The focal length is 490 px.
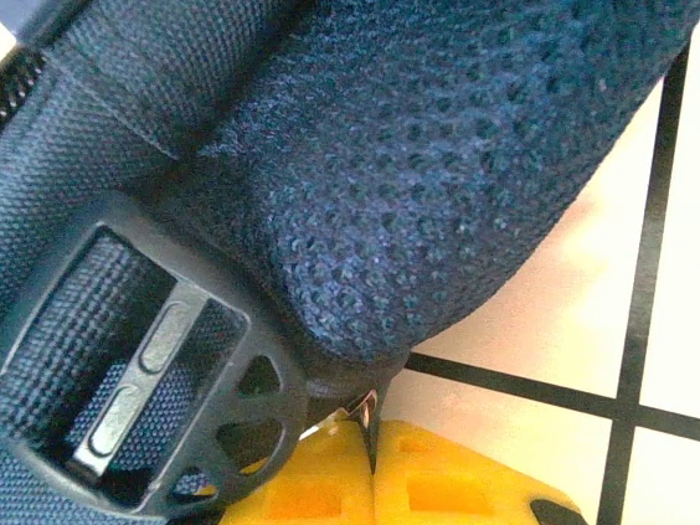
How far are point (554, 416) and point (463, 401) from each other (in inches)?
0.71

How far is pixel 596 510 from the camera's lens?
88 mm

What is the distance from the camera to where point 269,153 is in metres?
0.07

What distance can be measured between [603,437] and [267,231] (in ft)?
0.24

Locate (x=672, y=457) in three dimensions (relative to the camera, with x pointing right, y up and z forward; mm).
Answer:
(58, -35, 85)

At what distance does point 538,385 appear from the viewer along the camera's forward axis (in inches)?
3.82

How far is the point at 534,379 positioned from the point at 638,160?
50 mm

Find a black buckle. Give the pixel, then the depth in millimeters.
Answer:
[132, 376], 58 millimeters

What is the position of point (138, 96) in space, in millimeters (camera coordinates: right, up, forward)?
(-25, 20, 59)

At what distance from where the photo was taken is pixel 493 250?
60 millimetres

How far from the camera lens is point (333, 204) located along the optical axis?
61 mm

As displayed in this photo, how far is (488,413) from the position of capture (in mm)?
100

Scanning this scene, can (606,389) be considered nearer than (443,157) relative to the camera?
No

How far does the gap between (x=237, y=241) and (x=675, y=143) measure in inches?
3.53

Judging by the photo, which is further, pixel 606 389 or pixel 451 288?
pixel 606 389

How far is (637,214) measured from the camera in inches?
3.81

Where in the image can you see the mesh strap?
(441, 152)

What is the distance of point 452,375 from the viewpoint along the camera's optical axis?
0.341 ft
